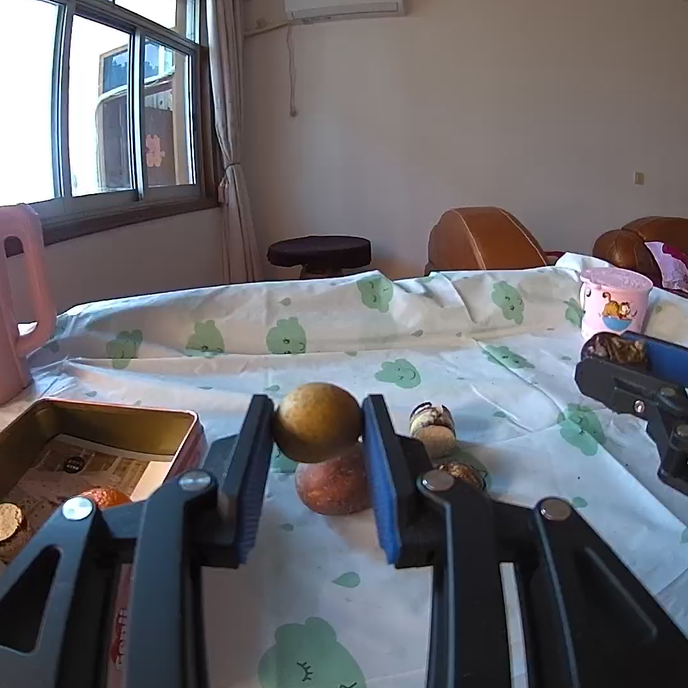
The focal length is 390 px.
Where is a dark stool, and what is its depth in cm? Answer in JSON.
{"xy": [322, 254], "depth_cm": 212.5}
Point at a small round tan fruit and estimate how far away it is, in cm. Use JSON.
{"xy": [318, 419], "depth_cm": 10.8}
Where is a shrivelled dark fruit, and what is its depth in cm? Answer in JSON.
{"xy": [333, 486], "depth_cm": 19.4}
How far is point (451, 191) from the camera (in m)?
2.38
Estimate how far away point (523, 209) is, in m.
2.31
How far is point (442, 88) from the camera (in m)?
2.18
